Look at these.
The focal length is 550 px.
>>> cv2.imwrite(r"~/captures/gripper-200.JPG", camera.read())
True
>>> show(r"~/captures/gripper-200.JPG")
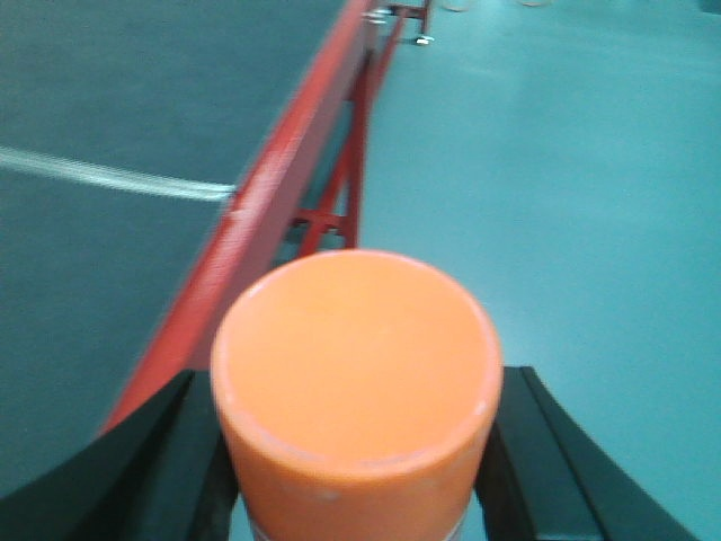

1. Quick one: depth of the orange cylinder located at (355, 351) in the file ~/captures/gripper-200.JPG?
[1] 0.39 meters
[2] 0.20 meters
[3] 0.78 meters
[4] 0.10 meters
4
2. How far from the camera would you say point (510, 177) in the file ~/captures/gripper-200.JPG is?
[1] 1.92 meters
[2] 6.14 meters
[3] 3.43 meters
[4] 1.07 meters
1
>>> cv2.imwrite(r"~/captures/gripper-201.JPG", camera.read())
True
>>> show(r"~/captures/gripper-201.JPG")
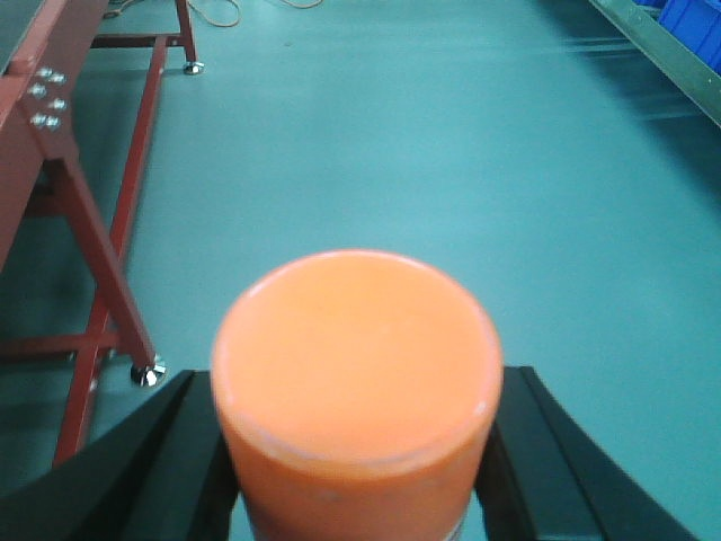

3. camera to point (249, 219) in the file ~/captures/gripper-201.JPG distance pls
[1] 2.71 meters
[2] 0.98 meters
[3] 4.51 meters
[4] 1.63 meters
4
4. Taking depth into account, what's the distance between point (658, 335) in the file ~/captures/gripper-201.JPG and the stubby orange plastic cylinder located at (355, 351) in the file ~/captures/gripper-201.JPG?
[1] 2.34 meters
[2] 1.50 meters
2
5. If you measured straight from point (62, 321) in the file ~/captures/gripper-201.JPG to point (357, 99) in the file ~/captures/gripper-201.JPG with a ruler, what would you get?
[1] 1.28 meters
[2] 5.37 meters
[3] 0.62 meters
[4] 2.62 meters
1
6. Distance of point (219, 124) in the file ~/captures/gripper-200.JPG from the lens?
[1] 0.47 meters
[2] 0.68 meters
2
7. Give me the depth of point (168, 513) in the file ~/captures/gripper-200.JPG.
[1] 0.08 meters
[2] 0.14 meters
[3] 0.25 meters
1
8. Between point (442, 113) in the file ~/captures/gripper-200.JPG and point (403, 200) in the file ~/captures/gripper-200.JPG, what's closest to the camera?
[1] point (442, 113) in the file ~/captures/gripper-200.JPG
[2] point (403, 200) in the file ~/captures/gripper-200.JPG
2
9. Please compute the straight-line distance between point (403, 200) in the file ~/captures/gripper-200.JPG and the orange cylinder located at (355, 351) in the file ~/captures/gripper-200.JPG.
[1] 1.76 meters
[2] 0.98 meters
1
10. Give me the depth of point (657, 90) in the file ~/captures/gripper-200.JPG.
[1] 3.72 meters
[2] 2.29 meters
2
